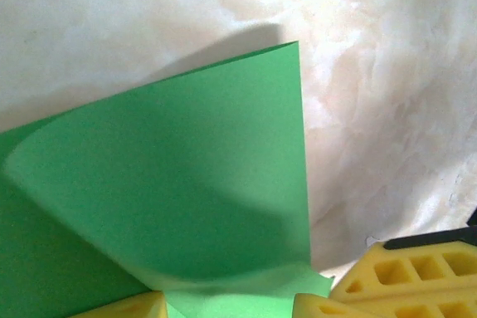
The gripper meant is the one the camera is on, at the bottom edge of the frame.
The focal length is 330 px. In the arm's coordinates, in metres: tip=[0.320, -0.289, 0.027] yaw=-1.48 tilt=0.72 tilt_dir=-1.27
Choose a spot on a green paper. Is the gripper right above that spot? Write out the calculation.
Green paper: pixel (33, 274)
Going straight down, the gripper lands at: (210, 294)
Offset right in the picture ≈ -0.044 m
Offset up in the picture ≈ 0.023 m
Picture right, in the arm's axes = (cos(yaw), sin(yaw)) = (cos(-1.48), sin(-1.48)) = (0.091, -0.996)
Picture up, in the arm's axes = (-sin(yaw), cos(yaw)) = (0.996, 0.091)
Move = offset right * picture right + offset up * picture up = -0.044 * (0.091, -0.996) + 0.023 * (0.996, 0.091) = (0.019, 0.046) m
Target = tip + move = (0.320, -0.289) + (0.019, 0.046) = (0.339, -0.243) m
Distance to move = sqrt(0.019^2 + 0.046^2) = 0.050 m
Lined up (within 0.02 m)? 0.050 >= 0.02, so no
